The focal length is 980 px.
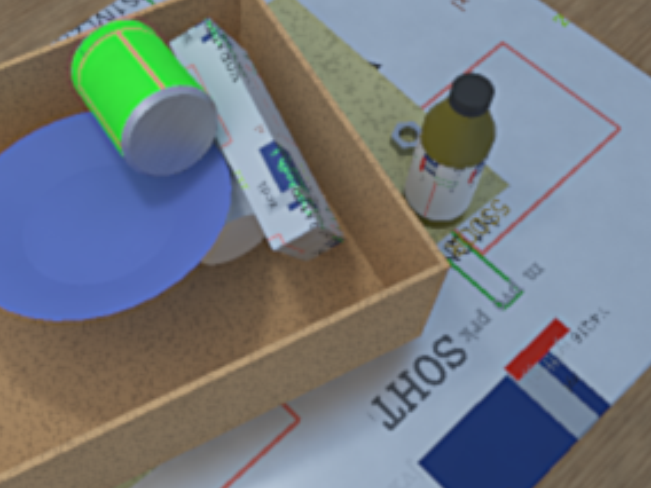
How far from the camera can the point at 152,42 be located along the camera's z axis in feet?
2.27

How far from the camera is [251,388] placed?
0.67m

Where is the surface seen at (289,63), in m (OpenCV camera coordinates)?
(-0.028, -0.142, 0.764)

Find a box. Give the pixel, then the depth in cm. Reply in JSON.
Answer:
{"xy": [260, 145], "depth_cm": 69.8}

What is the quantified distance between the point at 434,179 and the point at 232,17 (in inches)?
8.72

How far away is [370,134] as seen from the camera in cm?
86.2

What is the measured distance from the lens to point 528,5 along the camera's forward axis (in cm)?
94.4

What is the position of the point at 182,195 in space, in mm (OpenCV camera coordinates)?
(-104, -35, 710)

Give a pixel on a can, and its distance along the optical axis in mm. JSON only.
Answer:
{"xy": [145, 99], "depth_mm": 640}

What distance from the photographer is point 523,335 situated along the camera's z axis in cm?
78.5

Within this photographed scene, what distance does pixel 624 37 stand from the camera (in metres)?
1.95

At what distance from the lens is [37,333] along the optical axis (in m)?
0.75

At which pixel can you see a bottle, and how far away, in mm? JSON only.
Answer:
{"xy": [452, 152], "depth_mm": 725}

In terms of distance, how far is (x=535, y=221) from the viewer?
83.4 centimetres

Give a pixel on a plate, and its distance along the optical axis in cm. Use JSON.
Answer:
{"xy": [85, 223], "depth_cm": 70.3}
